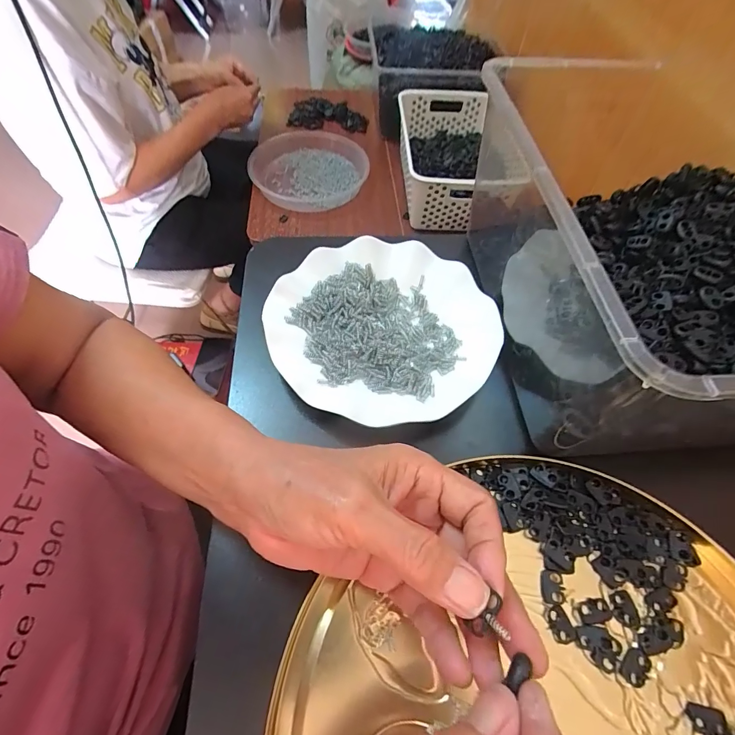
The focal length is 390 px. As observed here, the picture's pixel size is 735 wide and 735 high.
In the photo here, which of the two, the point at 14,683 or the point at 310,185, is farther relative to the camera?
the point at 310,185

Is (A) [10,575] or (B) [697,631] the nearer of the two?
(A) [10,575]

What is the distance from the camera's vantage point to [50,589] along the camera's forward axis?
197 mm

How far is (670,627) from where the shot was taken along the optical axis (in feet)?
0.74

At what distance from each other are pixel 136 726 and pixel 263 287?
337 millimetres

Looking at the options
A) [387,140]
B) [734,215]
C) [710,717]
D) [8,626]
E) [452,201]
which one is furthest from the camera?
[387,140]

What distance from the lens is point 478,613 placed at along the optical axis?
151mm

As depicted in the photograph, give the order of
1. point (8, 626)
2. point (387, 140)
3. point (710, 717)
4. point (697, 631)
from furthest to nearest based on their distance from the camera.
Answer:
point (387, 140) > point (697, 631) > point (710, 717) > point (8, 626)

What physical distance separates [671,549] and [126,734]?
373 mm

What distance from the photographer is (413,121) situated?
850 millimetres

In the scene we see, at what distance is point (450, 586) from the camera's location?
0.15m

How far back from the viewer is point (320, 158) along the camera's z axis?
32.71 inches

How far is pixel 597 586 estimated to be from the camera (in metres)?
0.24

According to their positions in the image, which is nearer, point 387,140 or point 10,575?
point 10,575

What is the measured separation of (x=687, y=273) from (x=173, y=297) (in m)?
0.92

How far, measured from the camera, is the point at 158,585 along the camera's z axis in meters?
0.29

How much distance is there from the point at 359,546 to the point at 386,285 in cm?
24.6

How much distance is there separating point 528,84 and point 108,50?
71.7 centimetres

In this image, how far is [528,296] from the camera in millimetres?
340

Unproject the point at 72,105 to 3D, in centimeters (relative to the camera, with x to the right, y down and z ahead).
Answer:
(-45.9, -40.7, 60.3)

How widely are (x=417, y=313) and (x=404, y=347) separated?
0.05m

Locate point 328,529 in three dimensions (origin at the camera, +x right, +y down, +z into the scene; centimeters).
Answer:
(-1.6, 6.8, 16.2)

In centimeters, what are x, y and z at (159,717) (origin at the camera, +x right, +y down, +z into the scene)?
(-15.2, 25.6, 28.3)
